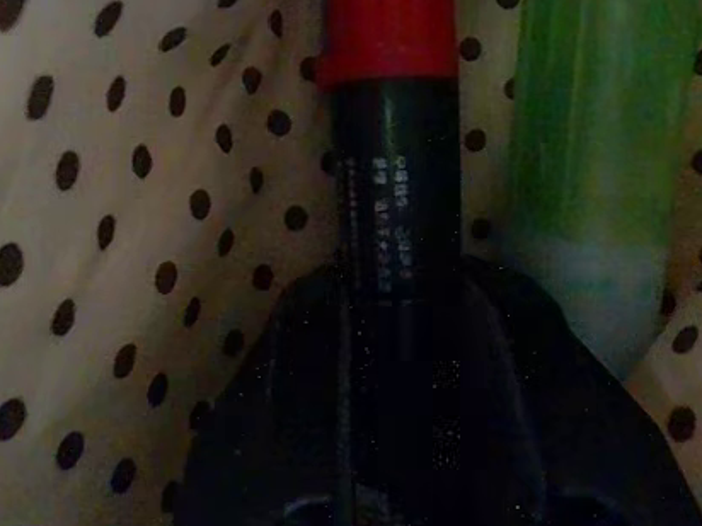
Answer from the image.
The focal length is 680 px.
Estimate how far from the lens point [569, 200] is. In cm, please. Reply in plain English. From where the picture was taken, point [569, 200] is about 9.3 cm away.
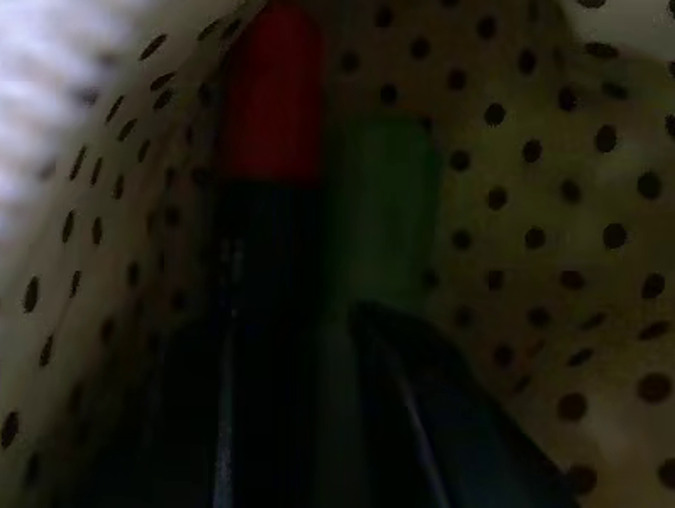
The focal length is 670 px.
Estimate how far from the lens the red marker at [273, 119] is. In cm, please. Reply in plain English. From where the picture was taken, the red marker at [273, 119] is about 11.1 cm away.
